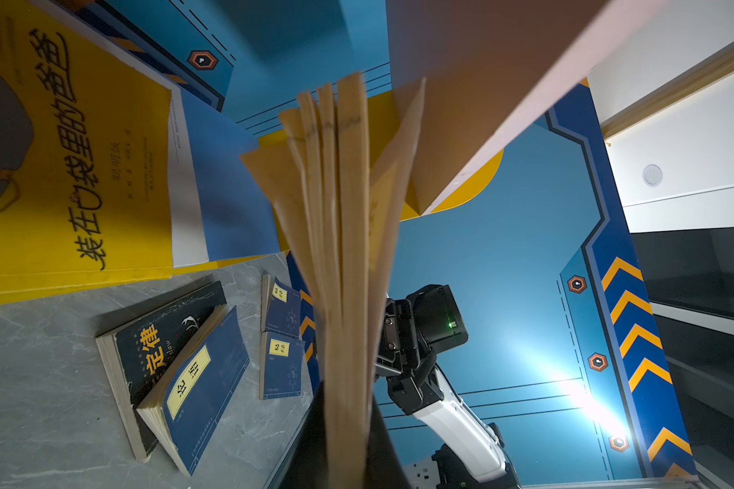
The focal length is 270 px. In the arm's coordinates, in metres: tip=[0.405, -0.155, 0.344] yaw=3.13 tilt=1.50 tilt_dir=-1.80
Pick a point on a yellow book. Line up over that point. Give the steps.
Yellow book: at (67, 221)
Where the gripper would land: left of the picture
Gap right in the picture: about -0.058 m, after correcting for the viewing angle (in raw pixels, the point is right of the landing spot)
Gap up in the picture: about 0.086 m
Picture right, in the arm's axes = (cos(yaw), sin(yaw)) = (cos(3.13), sin(3.13)) = (-1.000, 0.012)
Picture up, in the arm's axes = (-sin(yaw), cos(yaw)) = (-0.012, -1.000)
Move = gap right * picture right + gap up * picture up = -0.058 * (-1.000, 0.012) + 0.086 * (-0.012, -1.000) = (0.057, -0.087) m
New position = tip + move = (0.405, -0.155) + (0.057, -0.087) = (0.462, -0.242) m
Length of the move = sqrt(0.057^2 + (-0.087)^2) = 0.104 m
Lined up before moving (within 0.02 m)? 0.104 >= 0.02, so no
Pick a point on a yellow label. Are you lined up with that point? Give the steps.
Yellow label: at (192, 372)
Where the gripper would land: left of the picture
Gap right in the picture: about 0.203 m
Gap up in the picture: about 0.151 m
Picture right, in the arm's axes = (cos(yaw), sin(yaw)) = (cos(3.13), sin(3.13)) = (-1.000, 0.012)
Picture up, in the arm's axes = (-sin(yaw), cos(yaw)) = (-0.012, -1.000)
Move = gap right * picture right + gap up * picture up = 0.203 * (-1.000, 0.012) + 0.151 * (-0.012, -1.000) = (-0.205, -0.149) m
New position = tip + move = (0.405, -0.155) + (-0.205, -0.149) = (0.200, -0.304) m
Length of the move = sqrt((-0.205)^2 + (-0.149)^2) = 0.253 m
Lined up (within 0.02 m)? 0.253 >= 0.02, so no
